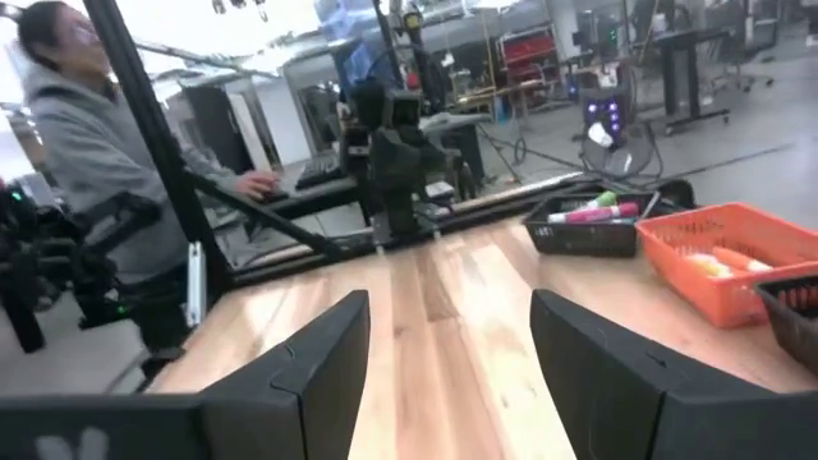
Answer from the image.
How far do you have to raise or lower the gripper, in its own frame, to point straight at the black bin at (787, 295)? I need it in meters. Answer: 0.104 m down
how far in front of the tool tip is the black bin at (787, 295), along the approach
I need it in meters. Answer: roughly 0.188 m
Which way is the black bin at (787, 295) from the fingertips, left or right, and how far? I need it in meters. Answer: 0.284 m to the right
